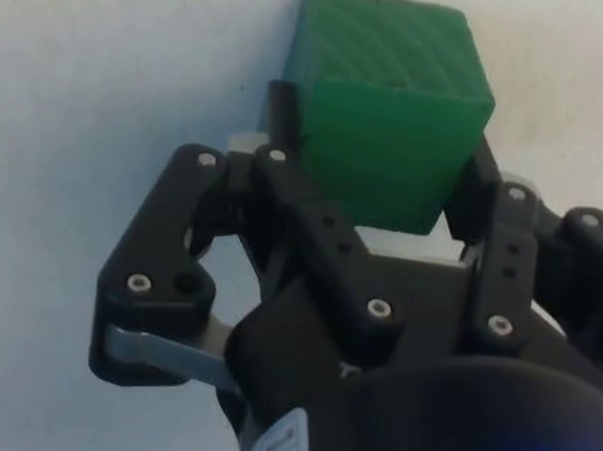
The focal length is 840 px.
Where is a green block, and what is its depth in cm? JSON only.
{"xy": [387, 71], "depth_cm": 22.8}
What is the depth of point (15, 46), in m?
0.266
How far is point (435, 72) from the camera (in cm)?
23.2
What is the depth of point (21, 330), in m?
0.364
